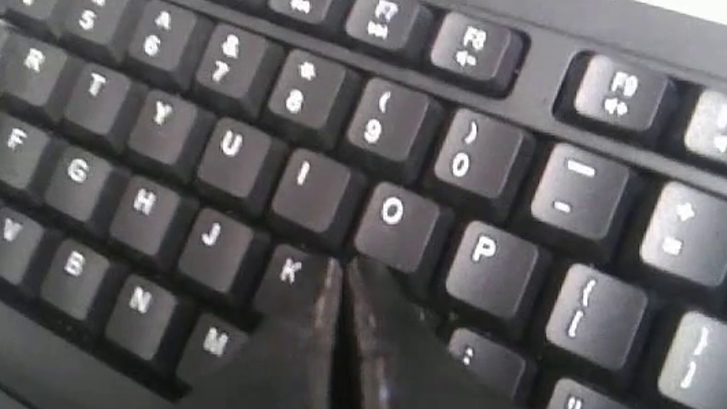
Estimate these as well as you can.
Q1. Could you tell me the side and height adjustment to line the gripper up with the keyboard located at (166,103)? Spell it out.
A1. Left: four centimetres; up: three centimetres

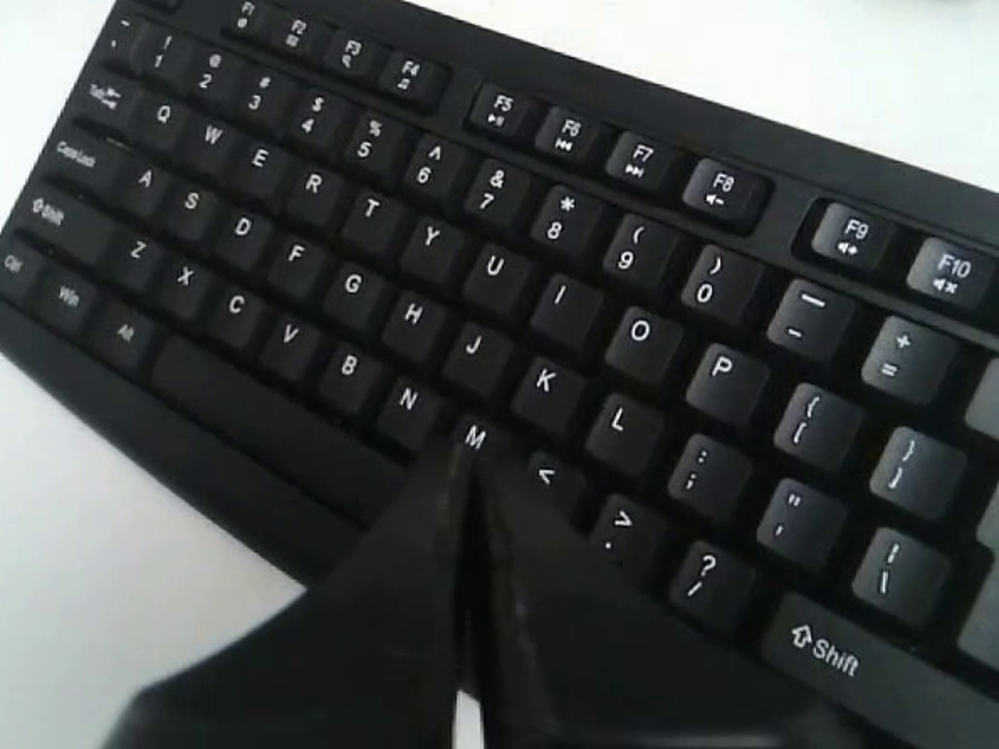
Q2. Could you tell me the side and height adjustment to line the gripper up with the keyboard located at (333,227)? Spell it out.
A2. Left: three centimetres; up: two centimetres

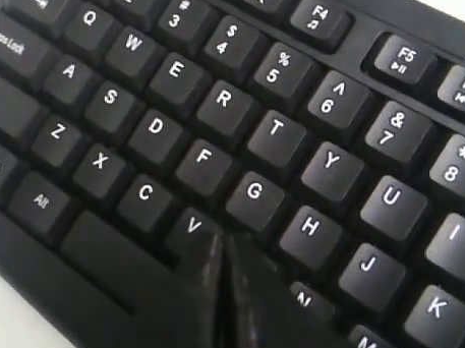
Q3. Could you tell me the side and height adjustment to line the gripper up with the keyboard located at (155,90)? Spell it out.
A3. Left: two centimetres; up: four centimetres

